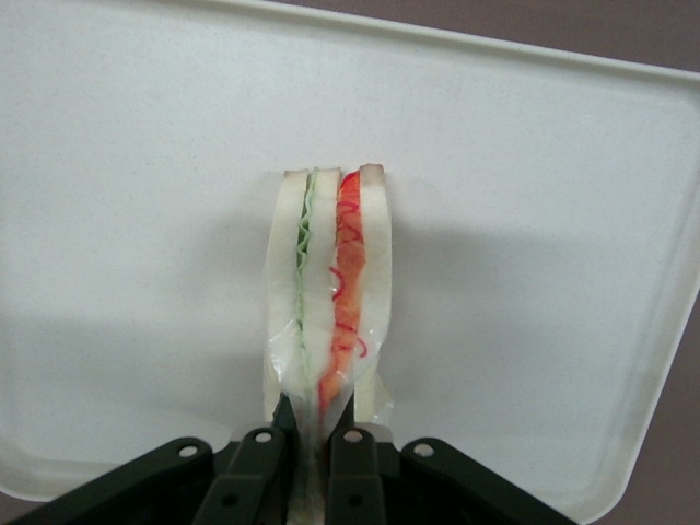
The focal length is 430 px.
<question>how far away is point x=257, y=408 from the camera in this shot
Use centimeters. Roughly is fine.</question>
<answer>Maybe 24 centimeters.</answer>
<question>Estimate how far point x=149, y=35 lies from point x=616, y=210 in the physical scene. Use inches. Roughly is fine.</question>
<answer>About 10 inches, straight-line.</answer>
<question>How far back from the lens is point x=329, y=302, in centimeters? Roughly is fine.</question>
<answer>Approximately 16 centimeters.</answer>
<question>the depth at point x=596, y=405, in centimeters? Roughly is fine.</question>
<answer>The depth is 25 centimeters.</answer>
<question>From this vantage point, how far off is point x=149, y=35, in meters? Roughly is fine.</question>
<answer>0.19 meters or so.</answer>
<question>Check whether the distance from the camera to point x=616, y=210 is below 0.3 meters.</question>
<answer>yep</answer>
